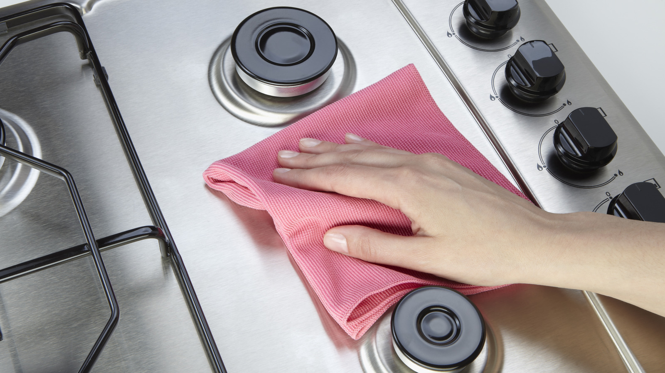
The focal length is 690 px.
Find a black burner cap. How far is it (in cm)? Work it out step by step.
Position in the image: (284, 46)
Endpoints: (231, 44), (336, 47)
Span in the image = sqrt((336 - 231)^2 + (47 - 44)^2) = 105 px
Actual span ≈ 7.1 cm
Depth = focal length * actual span / span in the image = 690 * 7.1 / 105 = 46.7 cm
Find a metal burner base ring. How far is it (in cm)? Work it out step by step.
Position in the image: (273, 105)
Endpoints: (212, 91), (352, 89)
Span in the image = sqrt((352 - 212)^2 + (91 - 89)^2) = 140 px
Actual span ≈ 9.5 cm
Depth = focal length * actual span / span in the image = 690 * 9.5 / 140 = 46.8 cm
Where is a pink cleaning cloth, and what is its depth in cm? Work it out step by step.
Position in the image: (328, 210)
Endpoints: (304, 274), (419, 75)
Span in the image = sqrt((419 - 304)^2 + (274 - 75)^2) = 230 px
Actual span ≈ 13.7 cm
Depth = focal length * actual span / span in the image = 690 * 13.7 / 230 = 41.1 cm
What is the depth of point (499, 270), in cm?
40.0
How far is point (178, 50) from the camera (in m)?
0.480
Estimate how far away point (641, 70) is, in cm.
52.8
